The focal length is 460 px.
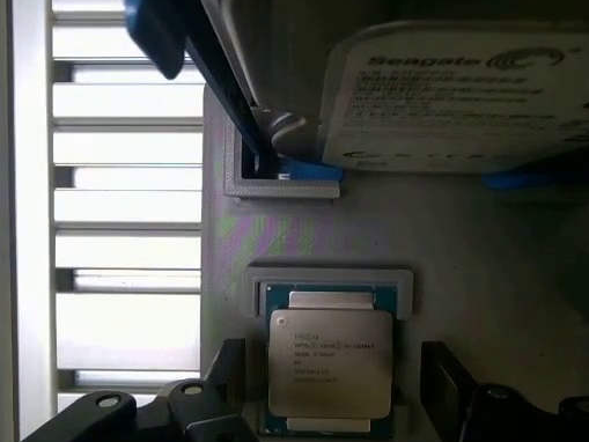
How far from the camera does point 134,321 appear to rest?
17.7 centimetres

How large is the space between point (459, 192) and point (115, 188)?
13.0 centimetres

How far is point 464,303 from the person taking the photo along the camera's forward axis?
0.165m

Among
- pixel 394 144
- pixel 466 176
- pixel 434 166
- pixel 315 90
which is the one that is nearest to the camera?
pixel 315 90

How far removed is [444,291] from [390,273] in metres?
0.024

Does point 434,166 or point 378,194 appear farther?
point 378,194

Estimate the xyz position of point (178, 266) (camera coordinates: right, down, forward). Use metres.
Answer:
(-0.044, 0.018, 0.175)

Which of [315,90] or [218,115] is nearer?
[315,90]

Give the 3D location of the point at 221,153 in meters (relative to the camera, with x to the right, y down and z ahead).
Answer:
(-0.027, -0.025, 0.166)

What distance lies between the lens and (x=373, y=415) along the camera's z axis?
0.504 ft

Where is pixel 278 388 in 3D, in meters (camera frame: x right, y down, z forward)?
(-0.005, 0.057, 0.155)

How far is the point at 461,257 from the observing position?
0.541ft

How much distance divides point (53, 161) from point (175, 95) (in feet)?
0.178

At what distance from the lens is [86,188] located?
17.7 centimetres

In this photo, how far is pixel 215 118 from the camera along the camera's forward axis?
0.167 metres

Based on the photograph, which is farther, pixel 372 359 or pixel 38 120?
pixel 38 120

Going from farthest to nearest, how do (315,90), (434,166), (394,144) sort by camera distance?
(434,166) > (394,144) > (315,90)

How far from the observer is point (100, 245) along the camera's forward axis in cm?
17.7

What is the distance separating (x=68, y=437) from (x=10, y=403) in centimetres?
12.5

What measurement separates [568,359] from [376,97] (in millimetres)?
148

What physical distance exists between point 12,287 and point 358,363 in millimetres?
137

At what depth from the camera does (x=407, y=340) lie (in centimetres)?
16.6

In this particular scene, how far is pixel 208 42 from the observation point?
5.6 cm
